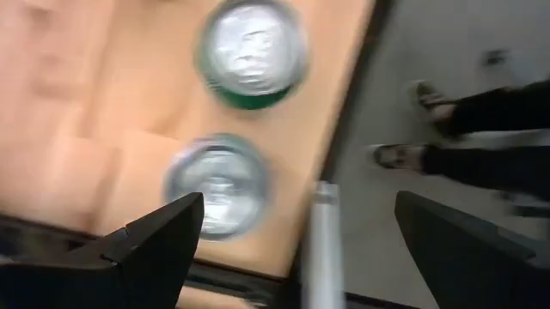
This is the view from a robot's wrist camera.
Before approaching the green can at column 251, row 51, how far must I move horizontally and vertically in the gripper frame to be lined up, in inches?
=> Move 1 in to the left and 2 in up.
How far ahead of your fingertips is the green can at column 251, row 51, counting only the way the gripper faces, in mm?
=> Approx. 66 mm.
